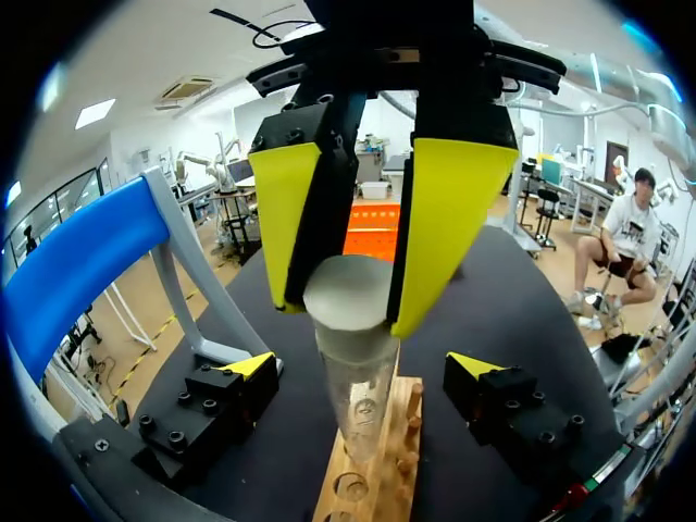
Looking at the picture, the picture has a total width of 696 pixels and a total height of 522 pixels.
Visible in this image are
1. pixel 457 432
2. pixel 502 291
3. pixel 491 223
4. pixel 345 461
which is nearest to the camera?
pixel 345 461

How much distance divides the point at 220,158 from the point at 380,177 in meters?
2.564

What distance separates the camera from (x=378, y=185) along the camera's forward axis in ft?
11.349

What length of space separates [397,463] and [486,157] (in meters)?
0.233

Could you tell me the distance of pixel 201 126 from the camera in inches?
146.09

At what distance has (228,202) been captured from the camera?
206.2cm

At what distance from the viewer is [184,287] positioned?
6.085 ft

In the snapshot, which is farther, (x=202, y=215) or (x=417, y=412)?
(x=202, y=215)

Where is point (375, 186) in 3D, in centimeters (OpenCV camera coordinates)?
(26.2, -133.9, 343.9)

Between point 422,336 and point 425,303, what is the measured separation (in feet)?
0.854

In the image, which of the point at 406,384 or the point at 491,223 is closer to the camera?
the point at 406,384

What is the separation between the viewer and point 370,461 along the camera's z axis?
15.8 centimetres

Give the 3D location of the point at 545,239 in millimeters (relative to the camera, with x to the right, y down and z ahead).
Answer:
(2088, -362, 1951)

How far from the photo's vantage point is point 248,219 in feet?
7.713

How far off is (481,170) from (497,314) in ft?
1.086

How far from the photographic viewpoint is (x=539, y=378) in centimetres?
20.9

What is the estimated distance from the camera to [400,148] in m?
4.387
